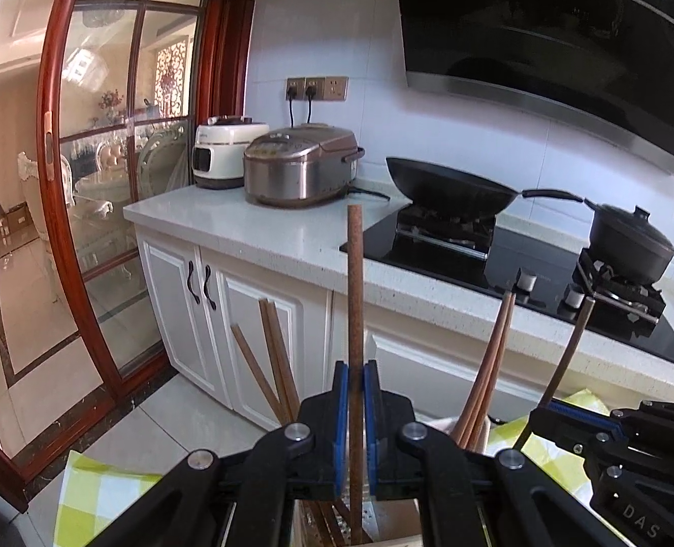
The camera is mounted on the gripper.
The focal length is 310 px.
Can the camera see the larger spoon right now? Nope.
From where the camera stands, is the spot at <526, 446> or the spot at <158, 60> closer? spot at <526, 446>
Point to a rice cooker, then give the depth in centimetres. Don't guess: give 'n/a' if it isn't shown. <302, 169>, 75.3 centimetres
